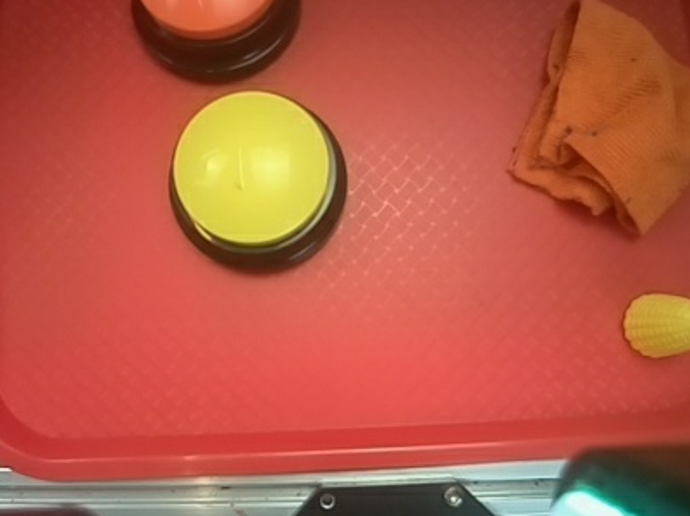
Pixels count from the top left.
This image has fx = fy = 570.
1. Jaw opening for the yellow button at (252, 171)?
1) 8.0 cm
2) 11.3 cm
1)
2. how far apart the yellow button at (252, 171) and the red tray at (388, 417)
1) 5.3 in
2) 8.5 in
1)
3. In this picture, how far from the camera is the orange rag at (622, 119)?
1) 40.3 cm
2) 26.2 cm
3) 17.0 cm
2)
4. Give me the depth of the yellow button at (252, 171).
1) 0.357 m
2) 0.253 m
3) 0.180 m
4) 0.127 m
2)
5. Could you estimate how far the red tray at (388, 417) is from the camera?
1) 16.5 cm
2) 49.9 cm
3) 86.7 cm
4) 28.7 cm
4)
